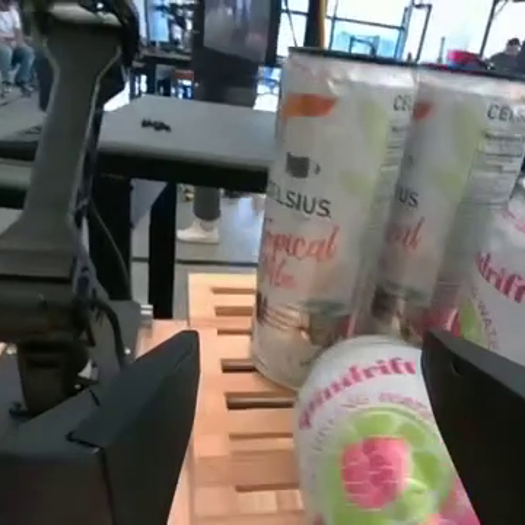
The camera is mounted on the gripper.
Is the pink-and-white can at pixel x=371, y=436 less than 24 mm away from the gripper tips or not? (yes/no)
no

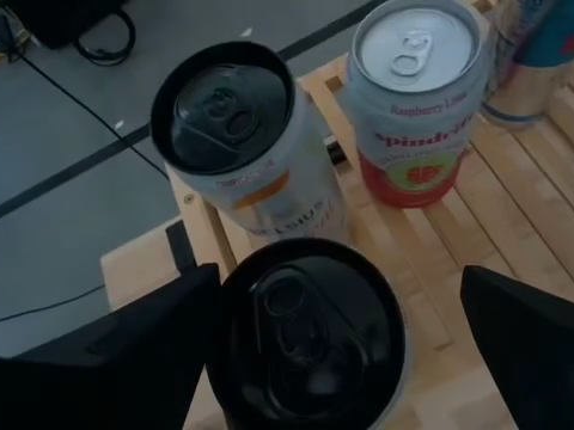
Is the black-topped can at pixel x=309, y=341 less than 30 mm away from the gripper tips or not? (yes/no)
yes

